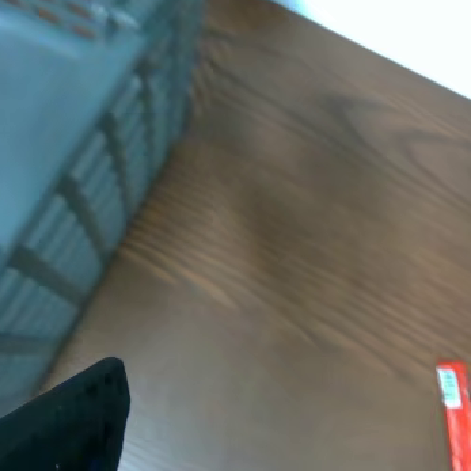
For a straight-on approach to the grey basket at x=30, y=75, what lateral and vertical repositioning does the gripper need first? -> 26 cm left, 2 cm up.
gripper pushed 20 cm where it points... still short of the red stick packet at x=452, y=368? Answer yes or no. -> Yes.
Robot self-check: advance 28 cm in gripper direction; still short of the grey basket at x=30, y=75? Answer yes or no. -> Yes.
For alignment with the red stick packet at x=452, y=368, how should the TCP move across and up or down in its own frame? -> 15 cm right, 25 cm down.
